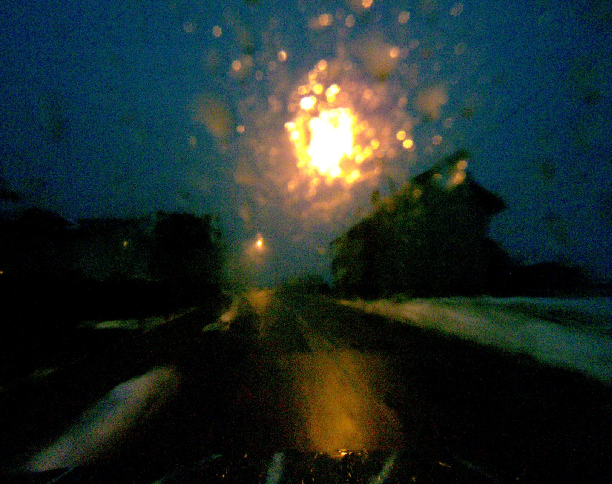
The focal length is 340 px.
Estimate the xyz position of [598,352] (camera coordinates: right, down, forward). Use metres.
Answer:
(5.31, 2.04, 6.54)

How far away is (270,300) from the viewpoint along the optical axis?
26.6 m

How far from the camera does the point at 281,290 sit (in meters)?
54.9

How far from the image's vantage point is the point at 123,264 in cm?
3176

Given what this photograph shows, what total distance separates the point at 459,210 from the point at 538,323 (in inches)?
876

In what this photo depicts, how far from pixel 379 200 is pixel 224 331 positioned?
29.9m

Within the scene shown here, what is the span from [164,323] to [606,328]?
461 inches

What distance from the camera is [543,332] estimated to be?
823 cm

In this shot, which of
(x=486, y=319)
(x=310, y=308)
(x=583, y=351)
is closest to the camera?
(x=583, y=351)

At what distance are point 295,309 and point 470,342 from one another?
1145cm

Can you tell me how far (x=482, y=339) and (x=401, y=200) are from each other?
20989 mm

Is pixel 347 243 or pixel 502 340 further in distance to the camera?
pixel 347 243

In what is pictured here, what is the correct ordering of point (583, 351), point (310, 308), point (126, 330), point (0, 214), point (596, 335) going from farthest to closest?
1. point (0, 214)
2. point (310, 308)
3. point (126, 330)
4. point (596, 335)
5. point (583, 351)

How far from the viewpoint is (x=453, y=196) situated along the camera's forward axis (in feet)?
97.7

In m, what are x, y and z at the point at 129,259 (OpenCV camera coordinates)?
(-17.35, 1.72, 32.13)

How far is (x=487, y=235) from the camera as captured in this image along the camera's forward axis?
97.3 ft

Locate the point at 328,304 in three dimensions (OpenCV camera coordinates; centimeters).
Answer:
(134, 410, 2201)

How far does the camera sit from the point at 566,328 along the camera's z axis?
323 inches

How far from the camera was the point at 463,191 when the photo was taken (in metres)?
29.9

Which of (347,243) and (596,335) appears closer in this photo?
(596,335)

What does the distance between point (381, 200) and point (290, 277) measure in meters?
28.1

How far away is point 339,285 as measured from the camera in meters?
37.6

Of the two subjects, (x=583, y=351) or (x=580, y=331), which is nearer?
(x=583, y=351)
